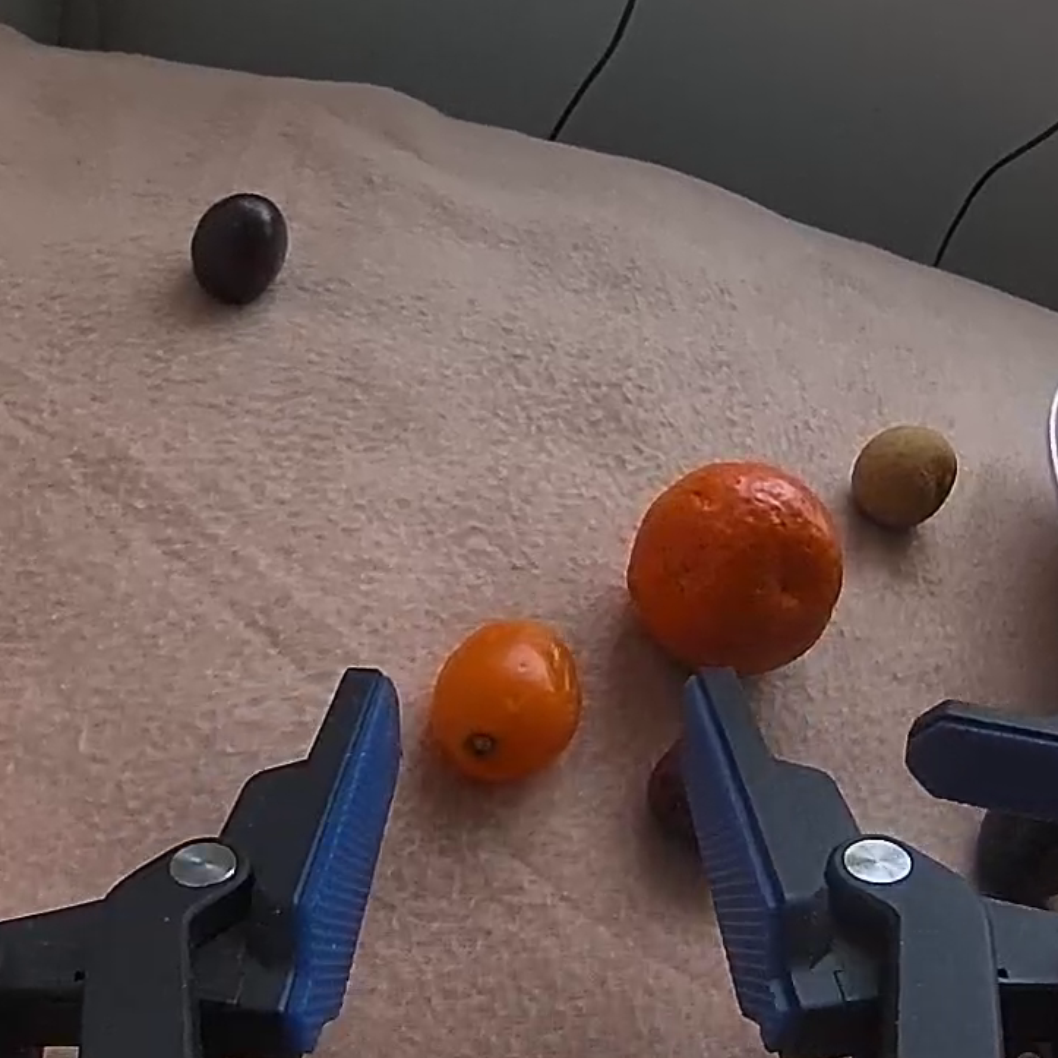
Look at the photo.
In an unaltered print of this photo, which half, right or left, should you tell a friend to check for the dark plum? left
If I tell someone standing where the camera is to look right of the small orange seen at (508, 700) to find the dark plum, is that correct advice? no
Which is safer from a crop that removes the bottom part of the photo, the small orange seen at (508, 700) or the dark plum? the dark plum
